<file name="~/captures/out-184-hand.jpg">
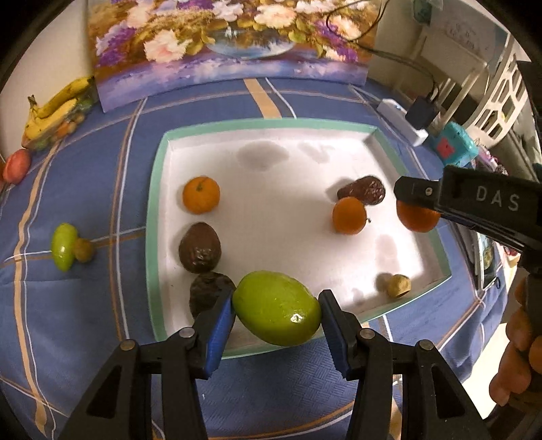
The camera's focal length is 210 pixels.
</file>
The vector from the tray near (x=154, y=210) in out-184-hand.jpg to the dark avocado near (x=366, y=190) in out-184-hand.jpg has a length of 204 millimeters.
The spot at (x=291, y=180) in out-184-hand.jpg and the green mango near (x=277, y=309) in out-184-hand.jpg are 157 millimeters apart.
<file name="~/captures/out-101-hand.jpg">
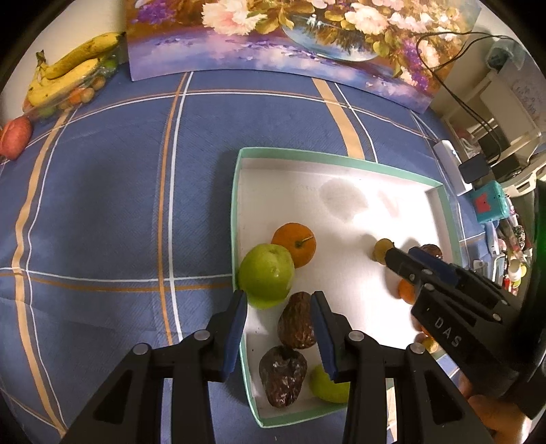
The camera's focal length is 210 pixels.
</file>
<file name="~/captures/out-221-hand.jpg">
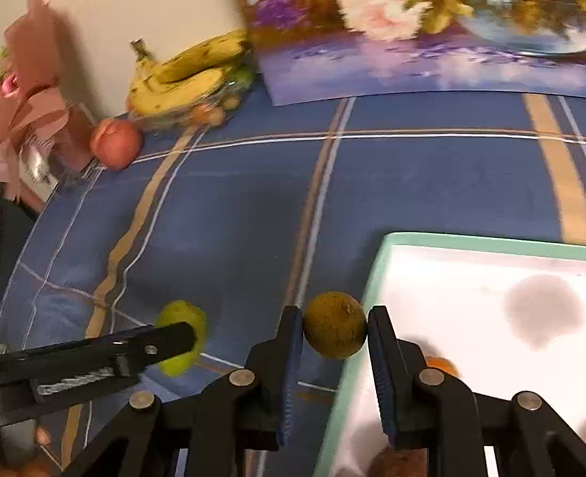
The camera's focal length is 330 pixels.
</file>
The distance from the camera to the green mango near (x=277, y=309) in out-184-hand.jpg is 92 millimeters.
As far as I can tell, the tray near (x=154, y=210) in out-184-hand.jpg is 161 millimeters from the camera.
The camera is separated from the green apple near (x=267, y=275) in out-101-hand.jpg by 122 millimeters.
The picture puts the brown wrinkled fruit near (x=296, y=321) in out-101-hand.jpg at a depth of 138 millimeters.
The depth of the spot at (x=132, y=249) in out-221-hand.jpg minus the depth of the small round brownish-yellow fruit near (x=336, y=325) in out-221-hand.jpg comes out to 215 millimeters.
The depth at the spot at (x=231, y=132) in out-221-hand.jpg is 377 millimeters.
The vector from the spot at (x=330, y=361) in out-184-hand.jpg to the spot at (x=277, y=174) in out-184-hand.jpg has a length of 191 millimeters.
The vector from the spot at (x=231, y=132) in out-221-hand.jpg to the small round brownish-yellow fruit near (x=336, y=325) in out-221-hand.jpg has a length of 315 millimeters.
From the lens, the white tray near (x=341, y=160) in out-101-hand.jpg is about 189 millimeters away.
